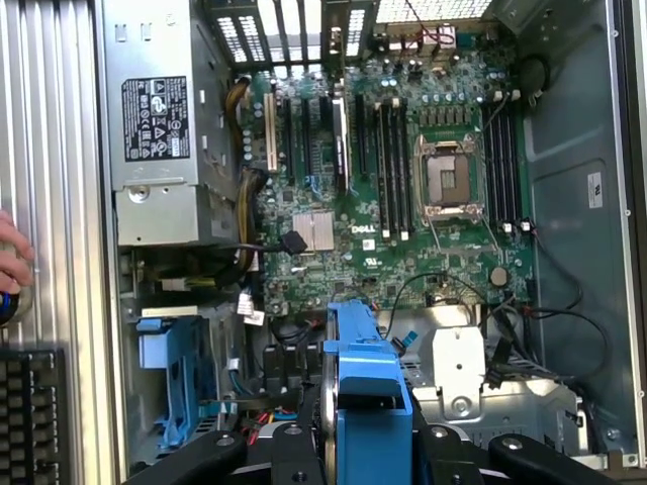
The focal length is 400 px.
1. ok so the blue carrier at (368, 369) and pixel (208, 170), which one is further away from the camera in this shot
pixel (208, 170)
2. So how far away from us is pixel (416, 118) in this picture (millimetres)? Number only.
455
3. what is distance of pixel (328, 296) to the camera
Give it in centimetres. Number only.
45.4
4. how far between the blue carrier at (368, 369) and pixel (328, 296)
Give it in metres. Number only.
0.337
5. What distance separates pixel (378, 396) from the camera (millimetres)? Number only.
115
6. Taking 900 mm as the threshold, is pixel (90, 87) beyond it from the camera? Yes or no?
No.
